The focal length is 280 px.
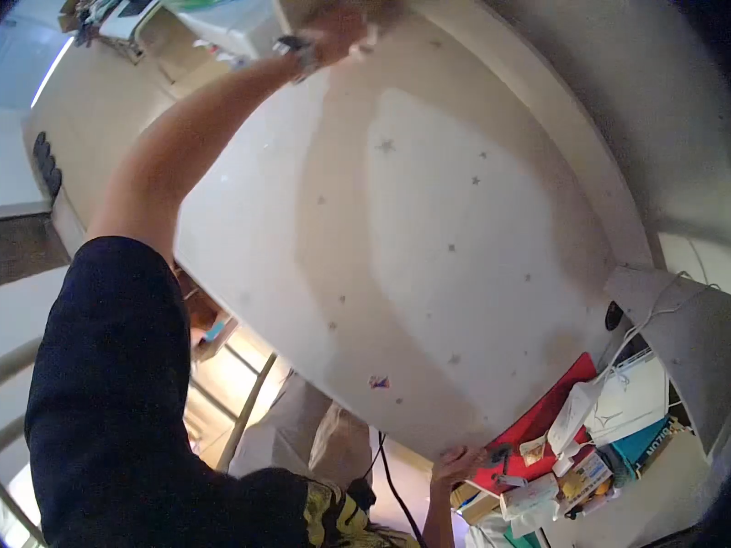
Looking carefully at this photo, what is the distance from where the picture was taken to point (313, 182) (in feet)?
1.184

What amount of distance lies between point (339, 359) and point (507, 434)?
40.7cm

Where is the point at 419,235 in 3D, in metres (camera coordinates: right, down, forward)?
(0.075, -0.053, 0.383)

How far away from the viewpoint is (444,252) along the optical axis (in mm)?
391

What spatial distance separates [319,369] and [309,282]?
142 millimetres

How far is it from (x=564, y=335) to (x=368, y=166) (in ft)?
1.536

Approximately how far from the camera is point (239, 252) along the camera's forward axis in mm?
376

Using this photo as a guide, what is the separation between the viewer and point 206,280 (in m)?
0.381

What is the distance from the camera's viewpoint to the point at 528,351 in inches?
17.45

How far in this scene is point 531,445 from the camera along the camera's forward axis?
0.480 metres

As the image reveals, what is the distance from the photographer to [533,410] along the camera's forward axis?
46.7 centimetres

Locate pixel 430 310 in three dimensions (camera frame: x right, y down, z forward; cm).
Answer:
(9.8, 5.5, 41.2)

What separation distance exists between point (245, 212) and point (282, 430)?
0.483m

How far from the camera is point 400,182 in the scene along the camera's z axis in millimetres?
368

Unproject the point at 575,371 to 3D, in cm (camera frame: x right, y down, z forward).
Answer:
(45.6, 20.2, 45.3)

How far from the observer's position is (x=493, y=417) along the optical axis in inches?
18.16

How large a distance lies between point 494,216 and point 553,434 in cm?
51.8

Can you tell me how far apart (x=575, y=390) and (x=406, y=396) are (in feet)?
1.215
